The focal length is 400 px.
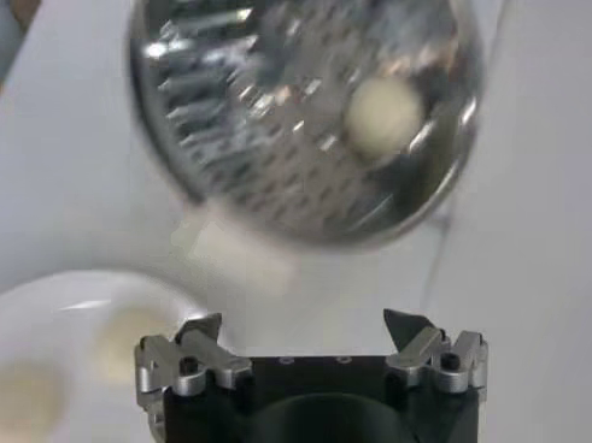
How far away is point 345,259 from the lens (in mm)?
551

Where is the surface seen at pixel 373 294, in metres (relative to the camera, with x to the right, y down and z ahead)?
(0.110, 0.104, 0.566)

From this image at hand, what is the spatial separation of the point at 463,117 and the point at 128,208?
0.353 metres

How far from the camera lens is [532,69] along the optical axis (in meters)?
0.595

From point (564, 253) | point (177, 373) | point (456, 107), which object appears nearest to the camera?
point (177, 373)

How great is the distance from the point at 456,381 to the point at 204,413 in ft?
0.303

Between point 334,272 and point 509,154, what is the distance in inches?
12.03

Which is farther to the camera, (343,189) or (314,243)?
(343,189)

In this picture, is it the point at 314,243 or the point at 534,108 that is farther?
the point at 534,108

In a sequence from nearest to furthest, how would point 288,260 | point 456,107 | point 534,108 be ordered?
point 288,260, point 456,107, point 534,108

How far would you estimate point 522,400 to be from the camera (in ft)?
1.436

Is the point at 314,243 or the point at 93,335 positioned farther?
the point at 93,335

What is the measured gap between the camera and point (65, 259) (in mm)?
410

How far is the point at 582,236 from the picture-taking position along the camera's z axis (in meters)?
0.446

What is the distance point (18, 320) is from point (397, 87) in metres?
0.431

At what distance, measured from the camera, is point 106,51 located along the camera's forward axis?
43.2cm

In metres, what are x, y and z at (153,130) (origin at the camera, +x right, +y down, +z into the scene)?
(-0.106, -0.068, 0.296)

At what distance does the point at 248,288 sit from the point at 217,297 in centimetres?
4.1

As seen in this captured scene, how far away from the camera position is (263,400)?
0.467ft

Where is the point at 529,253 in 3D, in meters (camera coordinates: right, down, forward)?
(0.289, 0.040, 0.494)

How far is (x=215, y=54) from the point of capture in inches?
13.02

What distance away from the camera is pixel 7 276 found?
38.8 cm

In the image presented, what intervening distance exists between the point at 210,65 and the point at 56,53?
0.672 feet
